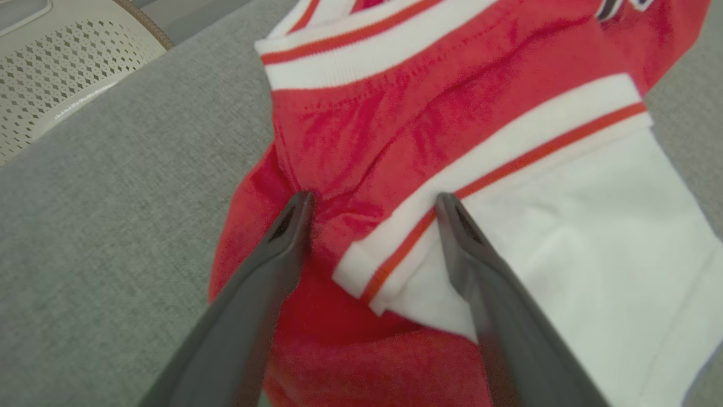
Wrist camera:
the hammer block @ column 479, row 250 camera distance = Hammer block not found
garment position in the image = column 465, row 125
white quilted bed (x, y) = Can't see any white quilted bed
